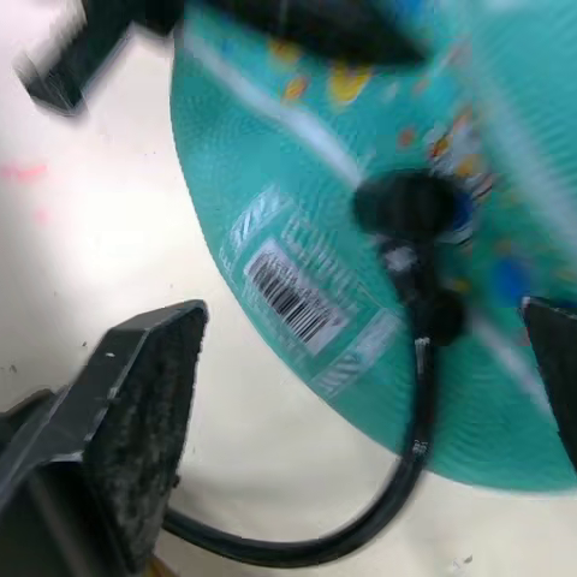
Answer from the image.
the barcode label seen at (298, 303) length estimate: 3.3 cm
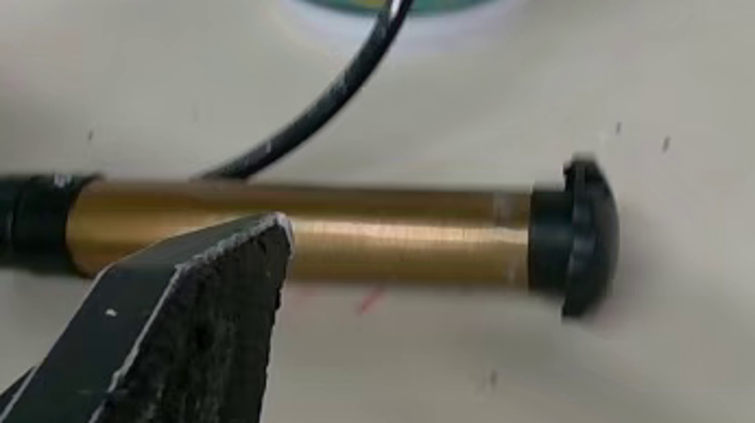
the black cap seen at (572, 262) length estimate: 4.2 cm
